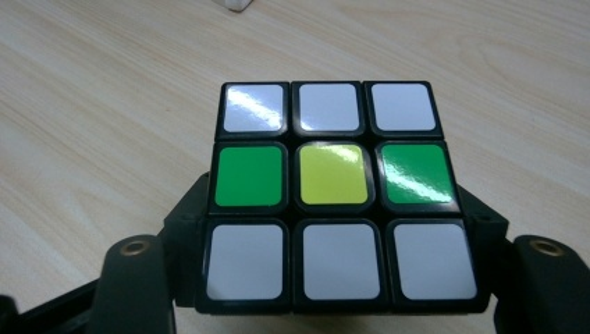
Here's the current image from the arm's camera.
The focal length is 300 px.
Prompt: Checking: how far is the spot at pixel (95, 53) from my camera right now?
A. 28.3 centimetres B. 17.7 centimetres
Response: B.

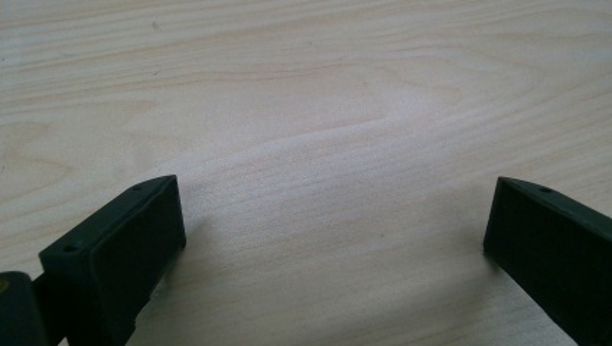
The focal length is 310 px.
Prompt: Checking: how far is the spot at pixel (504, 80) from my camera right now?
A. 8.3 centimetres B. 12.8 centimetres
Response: B.

